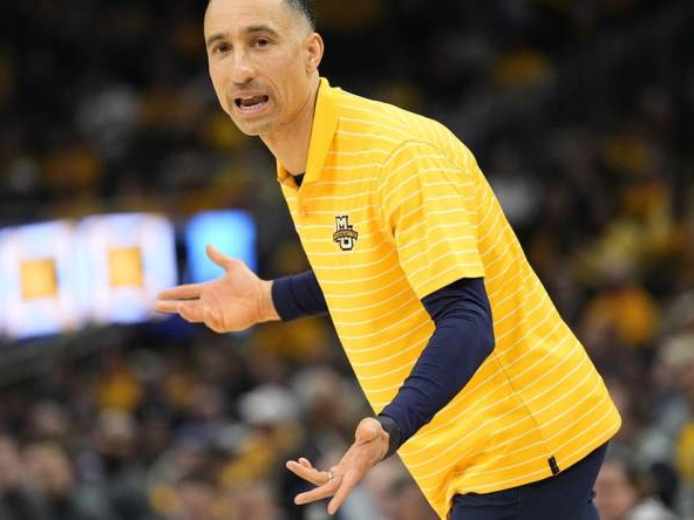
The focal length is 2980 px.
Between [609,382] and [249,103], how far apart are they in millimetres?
10169

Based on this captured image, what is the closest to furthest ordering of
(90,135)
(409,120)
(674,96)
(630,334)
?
1. (409,120)
2. (630,334)
3. (674,96)
4. (90,135)

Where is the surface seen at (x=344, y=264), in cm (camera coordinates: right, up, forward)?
(-1, -1, 625)

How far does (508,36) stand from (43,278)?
26.7 feet

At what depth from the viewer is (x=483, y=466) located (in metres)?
6.29

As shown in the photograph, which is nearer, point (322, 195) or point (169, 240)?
point (322, 195)

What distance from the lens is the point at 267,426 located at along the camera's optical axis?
17.9 m

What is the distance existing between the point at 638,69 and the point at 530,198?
2244 millimetres

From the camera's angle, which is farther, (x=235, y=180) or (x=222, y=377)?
(x=235, y=180)

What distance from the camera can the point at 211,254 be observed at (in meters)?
7.62

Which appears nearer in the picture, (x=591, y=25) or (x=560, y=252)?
(x=560, y=252)

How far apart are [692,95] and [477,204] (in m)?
19.0

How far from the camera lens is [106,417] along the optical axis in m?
20.2

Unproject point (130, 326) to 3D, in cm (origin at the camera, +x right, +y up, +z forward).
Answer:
(-182, -56, 2504)

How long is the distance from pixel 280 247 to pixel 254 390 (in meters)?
4.29

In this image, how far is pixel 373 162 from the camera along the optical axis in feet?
20.0

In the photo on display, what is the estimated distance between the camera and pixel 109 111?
3056 cm

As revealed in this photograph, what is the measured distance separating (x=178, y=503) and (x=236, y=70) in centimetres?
986

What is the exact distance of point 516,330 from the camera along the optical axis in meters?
6.28

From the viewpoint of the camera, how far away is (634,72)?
2708cm

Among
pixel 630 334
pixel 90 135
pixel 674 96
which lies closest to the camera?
pixel 630 334

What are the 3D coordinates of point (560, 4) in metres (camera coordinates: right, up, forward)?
(2.14, 2.57, 29.80)

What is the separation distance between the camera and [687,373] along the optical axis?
15755 mm
